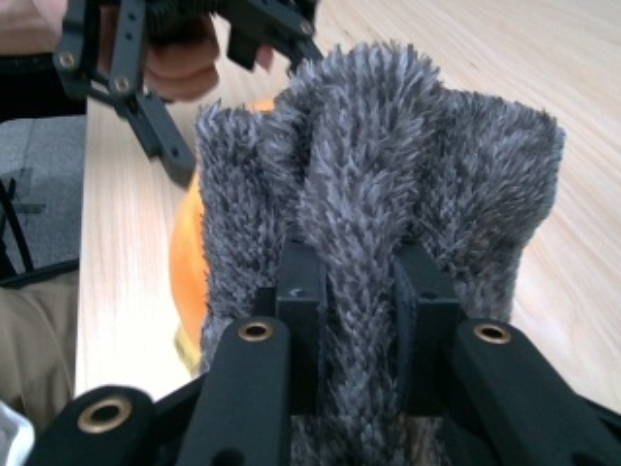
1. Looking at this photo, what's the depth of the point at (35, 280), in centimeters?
47.7 centimeters.
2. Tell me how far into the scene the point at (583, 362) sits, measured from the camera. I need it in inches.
8.0 inches.
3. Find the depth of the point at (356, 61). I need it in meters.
0.083 meters.
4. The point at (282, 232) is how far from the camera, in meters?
0.094 meters.
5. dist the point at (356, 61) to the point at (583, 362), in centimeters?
19.7 centimeters.
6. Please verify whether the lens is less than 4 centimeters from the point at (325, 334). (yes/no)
No.
